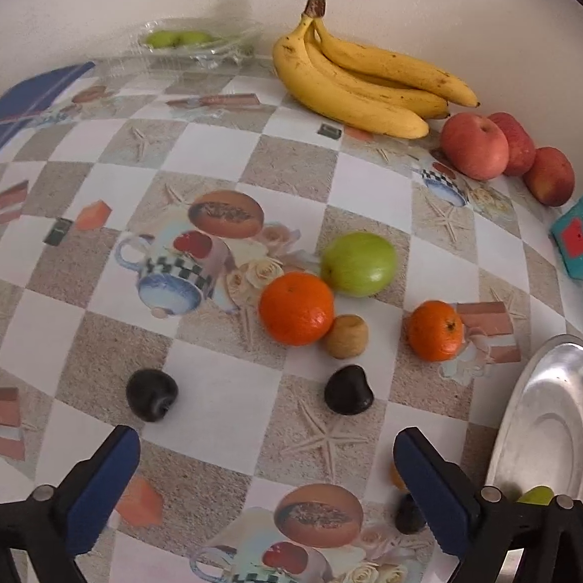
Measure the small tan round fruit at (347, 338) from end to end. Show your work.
True size ≈ 2.6 cm
Opposite edges: (336, 358), (360, 316)
Size in pixels = √((360 − 336)² + (358 − 316)²) = 48 px
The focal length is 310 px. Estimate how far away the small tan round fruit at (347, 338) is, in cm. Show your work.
Distance from the camera = focal length × true size ÷ size in pixels = 310 × 2.6 ÷ 48 = 16.8 cm
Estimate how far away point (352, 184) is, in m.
0.209
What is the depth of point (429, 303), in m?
0.163
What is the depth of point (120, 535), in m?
0.141
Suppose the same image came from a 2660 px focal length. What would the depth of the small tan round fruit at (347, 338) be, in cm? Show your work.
Distance from the camera = focal length × true size ÷ size in pixels = 2660 × 2.6 ÷ 48 = 144.1 cm
